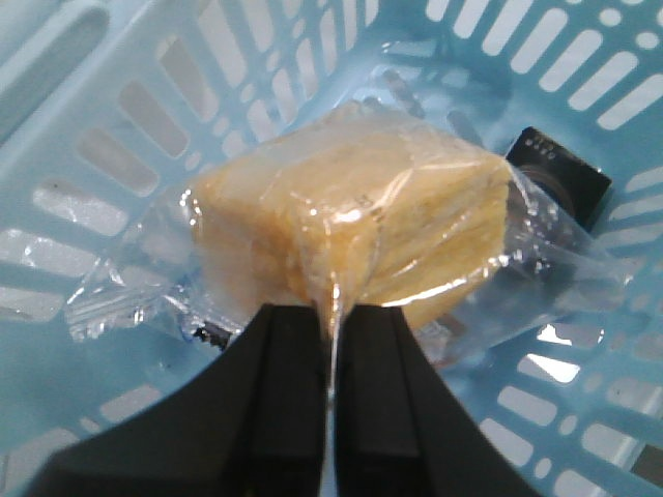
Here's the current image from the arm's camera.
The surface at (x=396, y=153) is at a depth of 14.2 cm.
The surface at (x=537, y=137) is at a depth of 28.2 cm.
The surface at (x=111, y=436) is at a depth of 6.7 cm.
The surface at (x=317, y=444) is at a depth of 7.3 cm.
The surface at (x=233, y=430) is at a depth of 6.9 cm.
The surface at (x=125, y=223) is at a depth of 22.9 cm.
